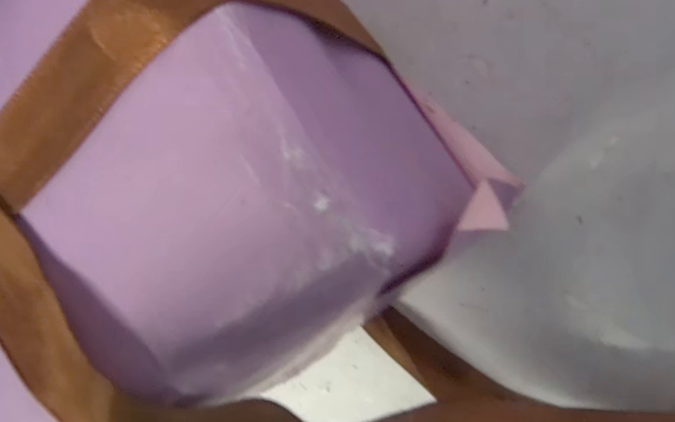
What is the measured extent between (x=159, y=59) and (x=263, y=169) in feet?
0.092

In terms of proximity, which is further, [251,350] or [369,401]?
[369,401]

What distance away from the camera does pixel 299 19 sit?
115mm

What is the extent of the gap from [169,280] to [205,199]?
16mm

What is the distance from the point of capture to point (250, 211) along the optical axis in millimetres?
97

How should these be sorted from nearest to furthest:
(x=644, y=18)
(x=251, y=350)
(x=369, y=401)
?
(x=251, y=350), (x=644, y=18), (x=369, y=401)

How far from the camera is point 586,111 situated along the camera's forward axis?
0.153 metres

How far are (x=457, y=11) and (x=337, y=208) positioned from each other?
0.089 m

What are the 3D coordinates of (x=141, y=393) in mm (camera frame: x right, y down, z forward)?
(-37, 32, 107)

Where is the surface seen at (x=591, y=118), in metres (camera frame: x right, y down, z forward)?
(0.057, -0.022, 0.153)

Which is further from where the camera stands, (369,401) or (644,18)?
(369,401)

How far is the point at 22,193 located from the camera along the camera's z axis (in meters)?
0.116

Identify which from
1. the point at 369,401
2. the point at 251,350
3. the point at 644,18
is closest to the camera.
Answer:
the point at 251,350

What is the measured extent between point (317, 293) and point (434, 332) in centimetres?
8.0

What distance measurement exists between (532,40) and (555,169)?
0.030 m

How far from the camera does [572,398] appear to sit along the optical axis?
0.522 feet

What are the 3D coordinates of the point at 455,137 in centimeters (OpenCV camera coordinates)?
(2.8, -1.8, 15.7)

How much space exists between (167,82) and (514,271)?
101 mm

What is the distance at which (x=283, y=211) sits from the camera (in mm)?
95

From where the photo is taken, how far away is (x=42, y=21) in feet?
0.362

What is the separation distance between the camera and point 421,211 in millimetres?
107

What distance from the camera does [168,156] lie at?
0.102m
